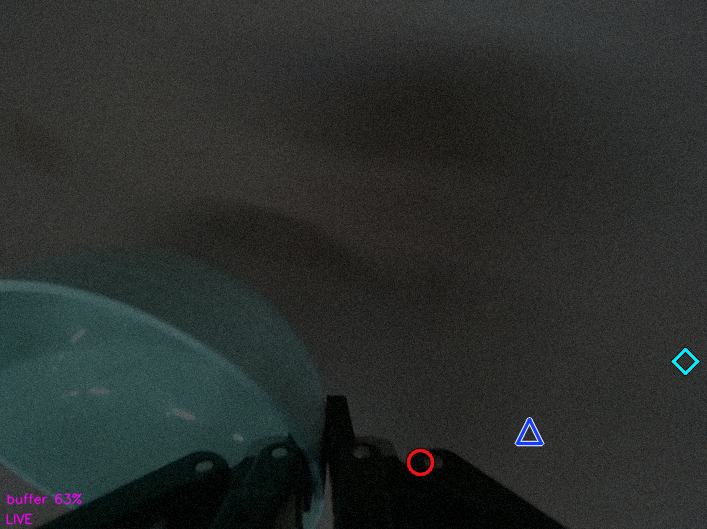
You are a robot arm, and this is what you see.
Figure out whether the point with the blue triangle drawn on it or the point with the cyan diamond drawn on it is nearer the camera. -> The point with the cyan diamond drawn on it
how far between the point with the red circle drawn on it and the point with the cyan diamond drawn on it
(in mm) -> 150 millimeters
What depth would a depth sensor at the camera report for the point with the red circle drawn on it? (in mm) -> 109 millimeters
